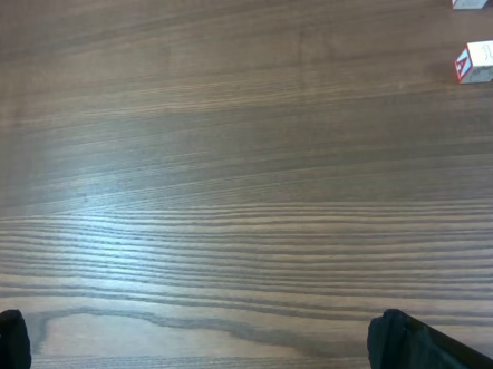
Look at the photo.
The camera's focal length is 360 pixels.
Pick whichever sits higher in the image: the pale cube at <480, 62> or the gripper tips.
the pale cube at <480, 62>
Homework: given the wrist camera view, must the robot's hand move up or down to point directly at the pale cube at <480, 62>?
up
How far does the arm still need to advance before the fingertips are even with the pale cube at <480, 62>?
about 31.3 cm
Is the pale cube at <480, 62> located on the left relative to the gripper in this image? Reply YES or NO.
NO
